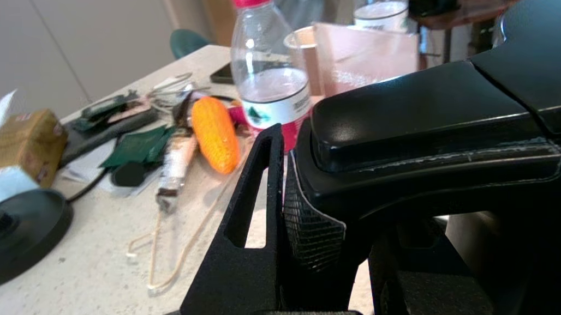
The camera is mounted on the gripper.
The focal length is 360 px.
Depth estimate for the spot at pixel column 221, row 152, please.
41.3 centimetres
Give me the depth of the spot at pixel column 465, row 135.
7.4 centimetres
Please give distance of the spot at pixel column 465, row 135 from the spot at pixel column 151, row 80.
76.3 centimetres
